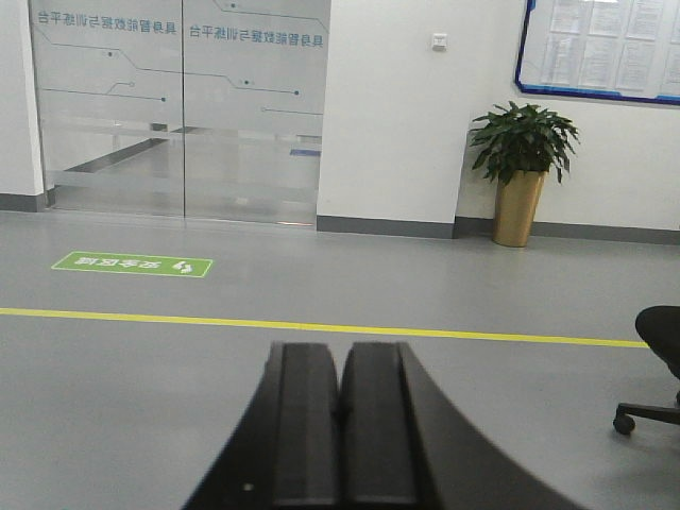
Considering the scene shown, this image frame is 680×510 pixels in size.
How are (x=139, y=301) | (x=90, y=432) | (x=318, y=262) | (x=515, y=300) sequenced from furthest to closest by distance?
(x=318, y=262) → (x=515, y=300) → (x=139, y=301) → (x=90, y=432)

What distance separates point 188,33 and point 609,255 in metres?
3.133

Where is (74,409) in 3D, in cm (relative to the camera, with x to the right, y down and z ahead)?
(-80.6, 52.0, 160.2)

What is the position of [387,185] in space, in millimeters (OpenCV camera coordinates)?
(320, -365, 3622)

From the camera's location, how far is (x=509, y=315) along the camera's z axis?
253.1 cm

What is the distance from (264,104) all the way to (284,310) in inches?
65.59

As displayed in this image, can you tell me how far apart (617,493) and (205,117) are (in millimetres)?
3032

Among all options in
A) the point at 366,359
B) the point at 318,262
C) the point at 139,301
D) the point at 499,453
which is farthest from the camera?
the point at 318,262

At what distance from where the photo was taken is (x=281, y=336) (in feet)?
6.923

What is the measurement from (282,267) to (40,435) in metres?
1.560

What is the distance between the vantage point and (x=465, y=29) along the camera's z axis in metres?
3.386

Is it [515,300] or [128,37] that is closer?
[515,300]

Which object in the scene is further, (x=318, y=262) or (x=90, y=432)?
(x=318, y=262)

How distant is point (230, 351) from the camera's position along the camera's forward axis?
2.003m

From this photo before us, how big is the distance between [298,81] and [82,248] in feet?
5.482

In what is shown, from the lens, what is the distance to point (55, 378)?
68.65 inches

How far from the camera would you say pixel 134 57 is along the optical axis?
11.097 feet

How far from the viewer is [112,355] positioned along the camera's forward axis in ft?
6.251

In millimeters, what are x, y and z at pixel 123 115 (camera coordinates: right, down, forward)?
(-1429, -810, 3473)

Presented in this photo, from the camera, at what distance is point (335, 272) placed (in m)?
2.898

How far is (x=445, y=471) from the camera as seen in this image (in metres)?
0.080

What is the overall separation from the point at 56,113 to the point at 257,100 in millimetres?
1312

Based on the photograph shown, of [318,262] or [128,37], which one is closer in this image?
[318,262]
